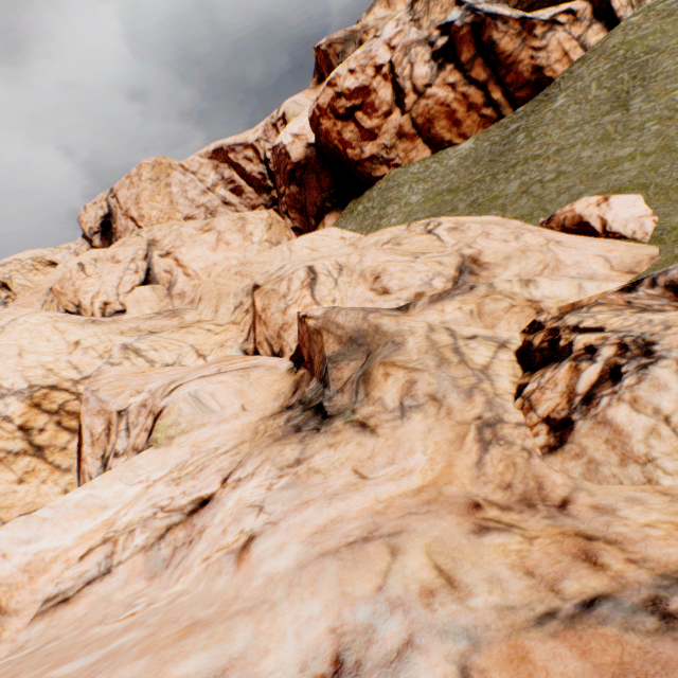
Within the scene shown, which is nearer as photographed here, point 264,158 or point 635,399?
point 635,399

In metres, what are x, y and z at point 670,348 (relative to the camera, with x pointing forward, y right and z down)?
(3.91, 3.82, 0.10)

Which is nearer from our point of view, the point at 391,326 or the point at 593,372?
the point at 593,372

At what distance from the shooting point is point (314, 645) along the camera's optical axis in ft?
8.40

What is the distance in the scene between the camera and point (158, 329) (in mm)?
17438

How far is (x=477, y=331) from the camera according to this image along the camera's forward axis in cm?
888

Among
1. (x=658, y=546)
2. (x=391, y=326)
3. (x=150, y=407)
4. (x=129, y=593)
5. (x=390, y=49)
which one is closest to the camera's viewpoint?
(x=658, y=546)

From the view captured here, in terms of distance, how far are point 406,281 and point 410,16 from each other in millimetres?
35135

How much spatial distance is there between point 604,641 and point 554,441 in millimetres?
2737

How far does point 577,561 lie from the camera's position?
260cm

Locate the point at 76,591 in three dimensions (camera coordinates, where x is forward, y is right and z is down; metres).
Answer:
(5.34, -4.13, 3.98)

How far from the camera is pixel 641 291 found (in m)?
5.89

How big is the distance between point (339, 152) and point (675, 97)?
27719mm

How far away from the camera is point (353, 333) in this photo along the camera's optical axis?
924 centimetres

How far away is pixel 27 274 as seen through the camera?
70.8 meters

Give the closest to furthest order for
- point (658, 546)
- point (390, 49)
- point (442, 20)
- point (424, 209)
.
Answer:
point (658, 546)
point (424, 209)
point (442, 20)
point (390, 49)

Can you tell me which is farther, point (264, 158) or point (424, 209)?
point (264, 158)

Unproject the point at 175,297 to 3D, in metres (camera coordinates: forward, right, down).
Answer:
(29.09, -14.05, -3.59)

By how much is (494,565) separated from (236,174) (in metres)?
64.0

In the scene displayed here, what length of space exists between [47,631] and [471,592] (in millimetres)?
5958

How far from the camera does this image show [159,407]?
400 inches

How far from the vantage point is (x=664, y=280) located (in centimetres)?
569

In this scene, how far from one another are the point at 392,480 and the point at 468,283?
8602 millimetres
